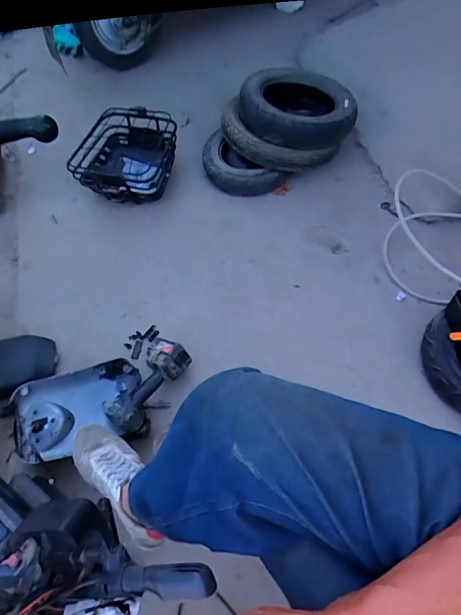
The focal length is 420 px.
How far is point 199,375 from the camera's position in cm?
107.6

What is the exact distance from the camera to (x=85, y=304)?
46.41 inches

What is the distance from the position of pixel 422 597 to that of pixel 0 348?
1075 millimetres

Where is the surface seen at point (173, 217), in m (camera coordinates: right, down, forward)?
(-0.179, -0.283, 1.311)

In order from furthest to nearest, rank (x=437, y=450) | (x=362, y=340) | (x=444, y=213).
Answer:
(x=444, y=213)
(x=362, y=340)
(x=437, y=450)

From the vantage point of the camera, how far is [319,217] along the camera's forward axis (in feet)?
4.30

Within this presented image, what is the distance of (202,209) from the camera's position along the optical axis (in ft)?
4.30

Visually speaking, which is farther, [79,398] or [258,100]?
[258,100]

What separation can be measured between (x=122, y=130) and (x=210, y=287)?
54.8 centimetres

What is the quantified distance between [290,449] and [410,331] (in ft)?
2.84

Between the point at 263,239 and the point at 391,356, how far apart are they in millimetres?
505

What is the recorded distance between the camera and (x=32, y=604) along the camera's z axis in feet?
1.19

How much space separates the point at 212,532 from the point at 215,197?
104.7 centimetres

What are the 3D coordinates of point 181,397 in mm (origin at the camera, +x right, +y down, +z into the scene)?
(-122, 226, 1039)

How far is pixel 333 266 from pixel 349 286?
0.273 ft

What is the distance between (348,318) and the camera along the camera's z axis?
117.5 centimetres

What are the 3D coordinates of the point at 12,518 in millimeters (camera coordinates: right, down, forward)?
(-363, 352, 692)

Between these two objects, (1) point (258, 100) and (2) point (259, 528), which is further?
(1) point (258, 100)

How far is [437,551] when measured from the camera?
34.6 cm

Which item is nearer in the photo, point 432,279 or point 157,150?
point 432,279

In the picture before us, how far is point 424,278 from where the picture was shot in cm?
120.6

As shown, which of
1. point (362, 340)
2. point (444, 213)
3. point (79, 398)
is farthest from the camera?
point (444, 213)

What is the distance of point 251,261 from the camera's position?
126.1 cm
